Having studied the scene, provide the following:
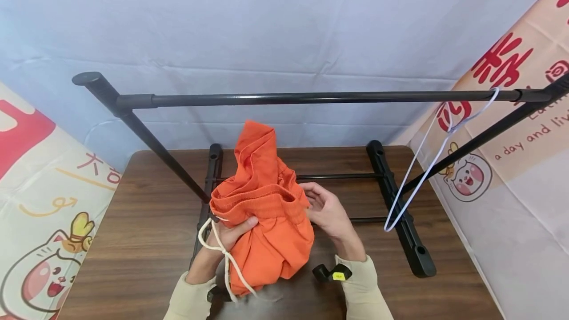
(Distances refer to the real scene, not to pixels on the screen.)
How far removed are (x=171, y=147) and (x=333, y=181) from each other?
595 millimetres

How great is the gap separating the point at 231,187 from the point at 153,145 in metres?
0.169

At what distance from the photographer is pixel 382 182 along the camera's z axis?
66.6 centimetres

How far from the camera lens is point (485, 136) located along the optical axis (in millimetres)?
380

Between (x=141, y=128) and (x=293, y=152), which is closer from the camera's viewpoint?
(x=141, y=128)

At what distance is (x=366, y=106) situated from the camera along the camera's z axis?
1.929ft

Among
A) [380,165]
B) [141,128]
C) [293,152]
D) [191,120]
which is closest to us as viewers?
[141,128]

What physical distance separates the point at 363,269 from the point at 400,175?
45.1cm

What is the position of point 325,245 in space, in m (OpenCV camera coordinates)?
(0.123, 0.257, 0.571)

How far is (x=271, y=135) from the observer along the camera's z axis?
0.349 m

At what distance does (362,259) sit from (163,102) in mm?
426

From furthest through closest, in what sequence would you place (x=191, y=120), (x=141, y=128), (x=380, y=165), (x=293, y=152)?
(x=293, y=152), (x=380, y=165), (x=191, y=120), (x=141, y=128)

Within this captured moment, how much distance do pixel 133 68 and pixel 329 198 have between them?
51.1cm

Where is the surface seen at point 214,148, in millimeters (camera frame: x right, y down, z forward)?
(-224, -42, 729)

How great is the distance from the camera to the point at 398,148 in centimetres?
77.3

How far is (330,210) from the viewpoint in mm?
388

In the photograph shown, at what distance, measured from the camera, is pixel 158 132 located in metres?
0.694

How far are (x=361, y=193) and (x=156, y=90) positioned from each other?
652 millimetres

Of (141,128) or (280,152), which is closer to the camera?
(141,128)

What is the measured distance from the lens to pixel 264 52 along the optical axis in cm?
42.9

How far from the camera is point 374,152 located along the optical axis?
72.4cm

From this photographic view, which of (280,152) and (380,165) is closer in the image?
(380,165)

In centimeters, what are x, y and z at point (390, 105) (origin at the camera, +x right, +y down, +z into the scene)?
(30.6, -16.6, 58.5)
